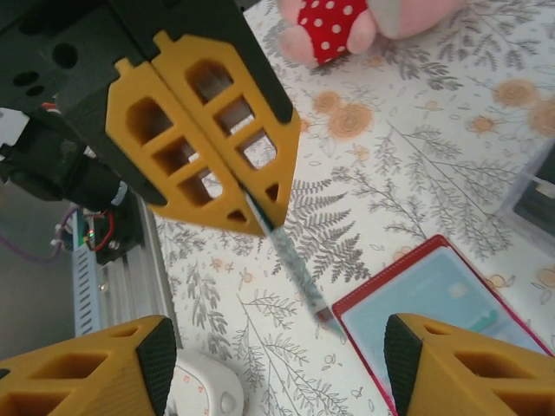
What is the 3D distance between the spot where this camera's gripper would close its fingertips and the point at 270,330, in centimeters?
21.4

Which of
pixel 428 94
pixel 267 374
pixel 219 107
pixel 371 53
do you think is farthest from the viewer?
pixel 371 53

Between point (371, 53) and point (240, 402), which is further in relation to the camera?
point (371, 53)

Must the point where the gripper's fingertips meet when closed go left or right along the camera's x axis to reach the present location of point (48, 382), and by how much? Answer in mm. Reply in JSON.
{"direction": "left", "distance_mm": 41}

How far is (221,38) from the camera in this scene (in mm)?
86

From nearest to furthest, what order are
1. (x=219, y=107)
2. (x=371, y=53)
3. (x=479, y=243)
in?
1. (x=219, y=107)
2. (x=479, y=243)
3. (x=371, y=53)

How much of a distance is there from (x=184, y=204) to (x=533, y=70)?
329mm

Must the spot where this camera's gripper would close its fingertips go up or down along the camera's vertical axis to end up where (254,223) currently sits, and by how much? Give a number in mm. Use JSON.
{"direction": "up", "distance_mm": 29}

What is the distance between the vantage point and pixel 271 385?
0.275m

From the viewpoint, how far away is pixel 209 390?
246 millimetres

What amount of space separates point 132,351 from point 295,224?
0.264m

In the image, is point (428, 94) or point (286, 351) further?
point (428, 94)

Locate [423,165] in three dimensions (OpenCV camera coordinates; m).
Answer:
(0.126, -0.037, 0.297)

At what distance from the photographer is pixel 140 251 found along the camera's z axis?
40.7cm

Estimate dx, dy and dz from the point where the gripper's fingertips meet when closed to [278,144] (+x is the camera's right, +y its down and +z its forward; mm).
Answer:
(0, -53, 7)

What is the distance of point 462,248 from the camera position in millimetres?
256

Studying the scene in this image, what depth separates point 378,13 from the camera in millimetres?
328

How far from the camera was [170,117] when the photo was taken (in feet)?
0.298

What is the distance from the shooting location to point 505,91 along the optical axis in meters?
0.291

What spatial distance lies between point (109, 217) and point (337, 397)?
0.346 metres

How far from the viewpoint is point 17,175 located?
13.57 inches

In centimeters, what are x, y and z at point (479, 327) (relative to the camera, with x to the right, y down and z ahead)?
(13.3, 7.9, 22.4)

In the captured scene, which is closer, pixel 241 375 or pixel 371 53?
pixel 241 375

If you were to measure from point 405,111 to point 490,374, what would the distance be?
0.973 ft

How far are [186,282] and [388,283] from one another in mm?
206

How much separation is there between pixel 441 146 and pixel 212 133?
259mm

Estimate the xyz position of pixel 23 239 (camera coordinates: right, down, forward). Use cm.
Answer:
(-40.6, 5.2, 54.0)
